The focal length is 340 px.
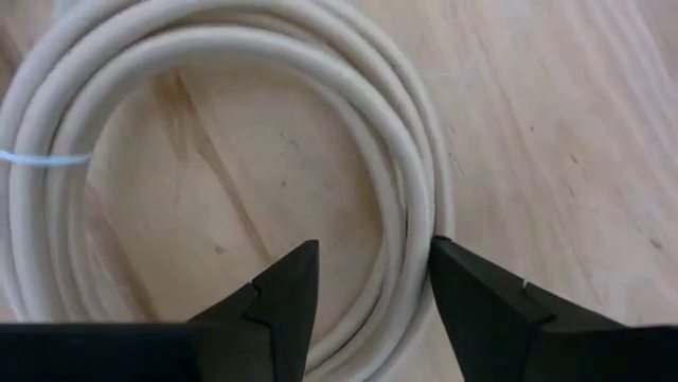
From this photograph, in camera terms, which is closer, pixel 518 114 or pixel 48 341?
pixel 48 341

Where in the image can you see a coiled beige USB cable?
(212, 138)

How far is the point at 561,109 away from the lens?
3.73 inches

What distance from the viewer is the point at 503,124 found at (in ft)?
0.313

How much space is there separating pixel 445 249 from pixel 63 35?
0.377 feet

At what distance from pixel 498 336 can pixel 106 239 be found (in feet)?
0.359

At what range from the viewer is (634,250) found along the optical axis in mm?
99

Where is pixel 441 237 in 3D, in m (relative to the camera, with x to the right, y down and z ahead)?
(0.029, 0.013, 0.101)

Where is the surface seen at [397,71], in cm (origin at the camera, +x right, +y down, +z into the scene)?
(1.6, -3.3, 9.4)

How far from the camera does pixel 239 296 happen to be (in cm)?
6.8

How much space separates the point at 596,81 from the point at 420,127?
0.166 ft

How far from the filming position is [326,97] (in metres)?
0.096

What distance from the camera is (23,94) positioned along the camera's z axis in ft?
0.292

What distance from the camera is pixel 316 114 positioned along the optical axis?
9.9 centimetres

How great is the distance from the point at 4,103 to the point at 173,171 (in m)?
0.044

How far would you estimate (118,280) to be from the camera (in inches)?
4.11

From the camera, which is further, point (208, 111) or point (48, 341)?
point (208, 111)
